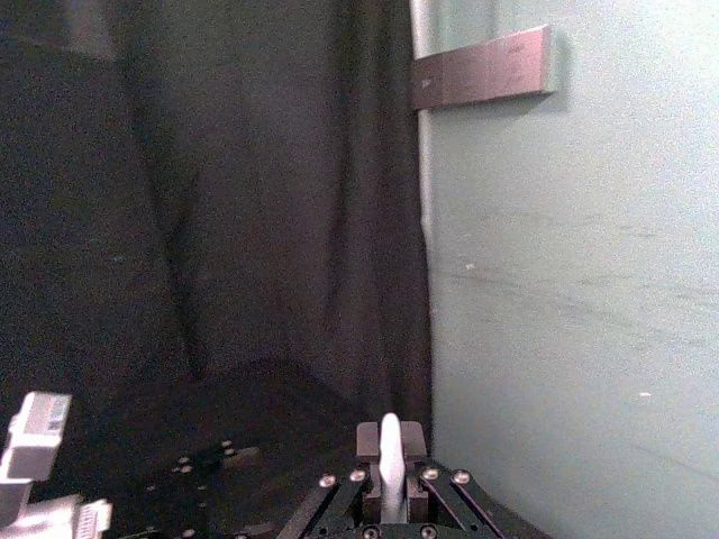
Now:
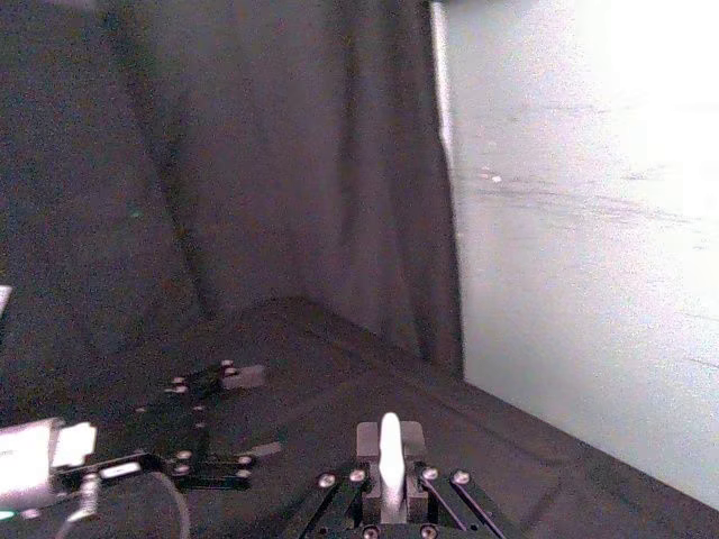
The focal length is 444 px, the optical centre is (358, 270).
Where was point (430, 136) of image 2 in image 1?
[413, 220]
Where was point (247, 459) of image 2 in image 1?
[243, 537]
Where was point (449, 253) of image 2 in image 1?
[424, 326]
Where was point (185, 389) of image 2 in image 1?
[190, 468]
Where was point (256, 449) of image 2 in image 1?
[250, 529]
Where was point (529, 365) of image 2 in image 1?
[492, 435]
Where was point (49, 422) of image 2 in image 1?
[74, 496]
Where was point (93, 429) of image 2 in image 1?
[110, 506]
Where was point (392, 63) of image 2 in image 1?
[383, 157]
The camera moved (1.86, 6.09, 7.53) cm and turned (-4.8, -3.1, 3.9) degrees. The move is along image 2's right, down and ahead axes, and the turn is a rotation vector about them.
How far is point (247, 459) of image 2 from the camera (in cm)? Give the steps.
In image 1: (243, 537)
Lens distortion: small
With the camera's turn undone = (243, 537) rotated by (4.8, 3.1, -3.9) degrees = (289, 492)
Parallax in x = 289 − 247 = 42 px
Pixels from centre = 289 − 358 = -69 px
Depth = (focal length × move right − pixels from centre × move ahead) / parallax = (444 × 1.86 − (-69) × 7.53) / 42 = (825.84 − (-519.57)) / 42 = 1345.41 / 42 = 32.0 cm
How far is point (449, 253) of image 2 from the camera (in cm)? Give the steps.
In image 1: (424, 326)
Lens distortion: small
With the camera's turn undone = (424, 326) rotated by (4.8, 3.1, -3.9) degrees = (451, 283)
Parallax in y = 283 − 253 = 30 px
Pixels from centre = 283 − 270 = 13 px
Depth = (focal length × move down − pixels from centre × move ahead) / parallax = (444 × 6.09 − 13 × 7.53) / 30 = (2703.96 − 97.89) / 30 = 2606.07 / 30 = 86.9 cm
